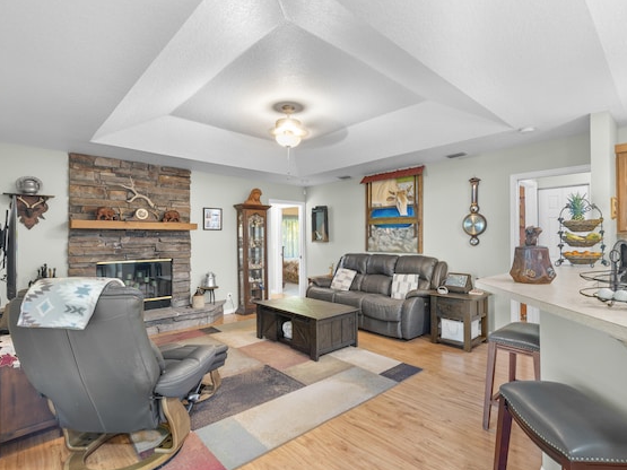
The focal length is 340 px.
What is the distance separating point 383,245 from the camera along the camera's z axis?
5.71 m

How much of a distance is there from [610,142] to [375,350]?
3.08m

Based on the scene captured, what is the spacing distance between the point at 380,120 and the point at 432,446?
3514 millimetres

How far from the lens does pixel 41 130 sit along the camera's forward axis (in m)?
3.68

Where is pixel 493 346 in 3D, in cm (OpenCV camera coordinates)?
(121, 75, 224)

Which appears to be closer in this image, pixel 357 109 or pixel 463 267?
pixel 357 109

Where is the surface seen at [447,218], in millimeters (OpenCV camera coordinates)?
(1957, -236, 4879)

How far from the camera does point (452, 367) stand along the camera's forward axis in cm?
338

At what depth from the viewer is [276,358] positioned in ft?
12.2

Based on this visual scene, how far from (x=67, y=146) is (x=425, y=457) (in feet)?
16.0

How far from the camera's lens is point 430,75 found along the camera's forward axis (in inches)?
96.6

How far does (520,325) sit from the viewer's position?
236 cm

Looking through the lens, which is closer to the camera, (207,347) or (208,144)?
(207,347)

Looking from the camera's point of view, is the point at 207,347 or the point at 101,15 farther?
the point at 207,347

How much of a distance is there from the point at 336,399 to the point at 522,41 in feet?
9.28

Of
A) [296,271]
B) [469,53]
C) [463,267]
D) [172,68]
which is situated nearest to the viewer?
[469,53]

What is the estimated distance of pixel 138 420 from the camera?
2040mm

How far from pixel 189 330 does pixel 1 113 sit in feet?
10.4

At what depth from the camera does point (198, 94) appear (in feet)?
11.7

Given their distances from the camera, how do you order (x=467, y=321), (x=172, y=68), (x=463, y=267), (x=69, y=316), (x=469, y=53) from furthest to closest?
(x=463, y=267) → (x=467, y=321) → (x=172, y=68) → (x=469, y=53) → (x=69, y=316)

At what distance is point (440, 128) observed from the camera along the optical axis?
12.9 feet

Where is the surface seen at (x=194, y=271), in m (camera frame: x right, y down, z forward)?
(-1.91, 0.60, 5.70)

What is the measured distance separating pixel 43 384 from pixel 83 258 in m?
3.18
